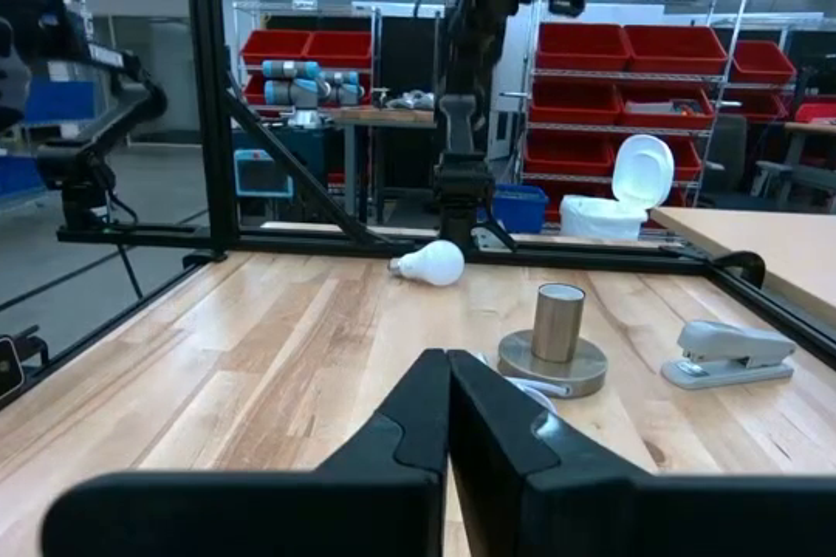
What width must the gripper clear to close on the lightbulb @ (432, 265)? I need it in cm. approx. 4.8cm
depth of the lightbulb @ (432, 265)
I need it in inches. approx. 25.3in
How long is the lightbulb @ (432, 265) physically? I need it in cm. approx. 7.8cm
